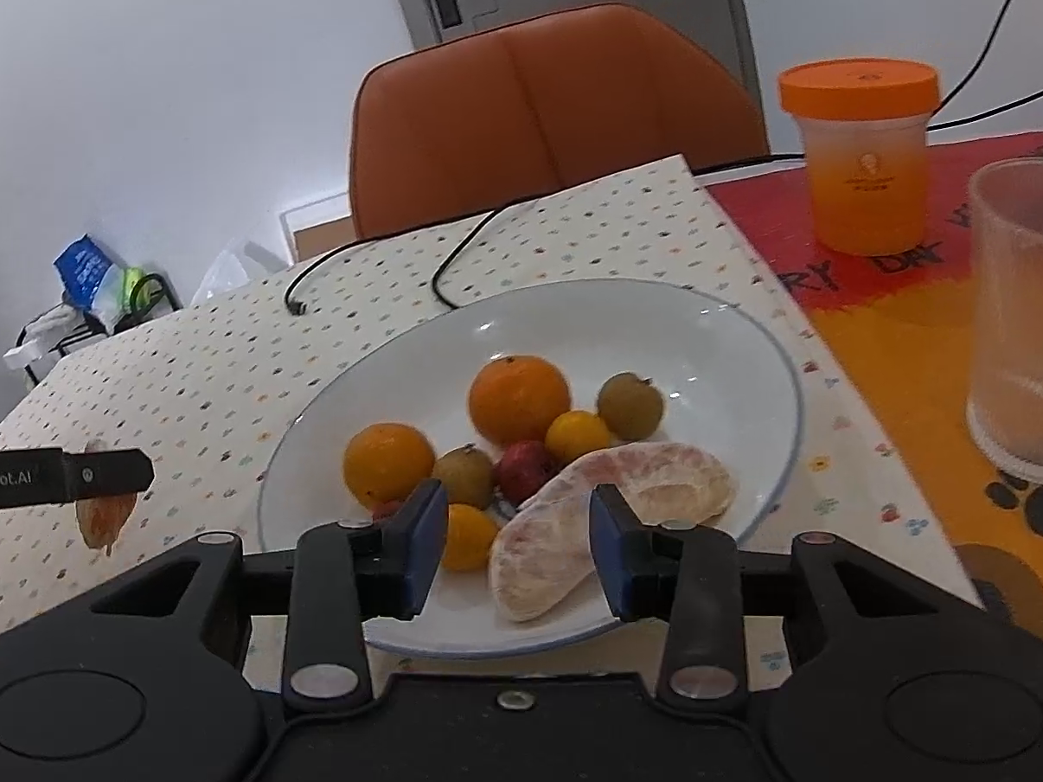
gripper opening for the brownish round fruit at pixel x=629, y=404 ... 2.7 cm
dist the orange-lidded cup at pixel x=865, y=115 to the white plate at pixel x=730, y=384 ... 18.0 cm
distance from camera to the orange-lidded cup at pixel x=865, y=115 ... 29.6 cm
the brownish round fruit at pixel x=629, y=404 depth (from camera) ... 24.6 cm
